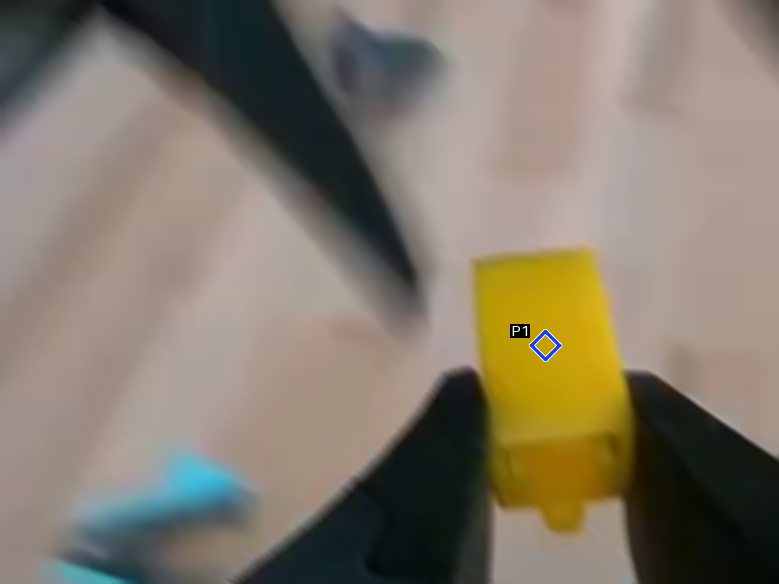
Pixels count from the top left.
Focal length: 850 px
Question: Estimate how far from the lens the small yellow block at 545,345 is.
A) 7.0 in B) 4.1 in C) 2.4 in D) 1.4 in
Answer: B

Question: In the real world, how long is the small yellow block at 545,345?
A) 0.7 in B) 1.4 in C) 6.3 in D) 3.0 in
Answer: B

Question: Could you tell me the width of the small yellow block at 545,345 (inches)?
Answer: 0.6 in

